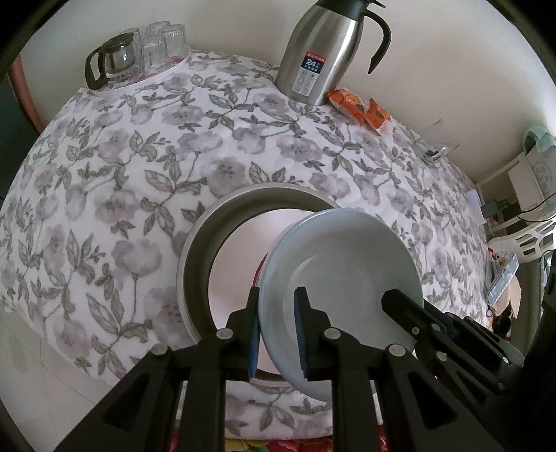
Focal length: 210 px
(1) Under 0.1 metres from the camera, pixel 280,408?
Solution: nope
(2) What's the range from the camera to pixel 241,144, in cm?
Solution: 30.1
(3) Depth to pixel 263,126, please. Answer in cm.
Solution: 32.1
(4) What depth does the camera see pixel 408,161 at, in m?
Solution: 0.403
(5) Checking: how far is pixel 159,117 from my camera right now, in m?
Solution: 0.280
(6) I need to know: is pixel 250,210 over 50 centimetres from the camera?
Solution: nope
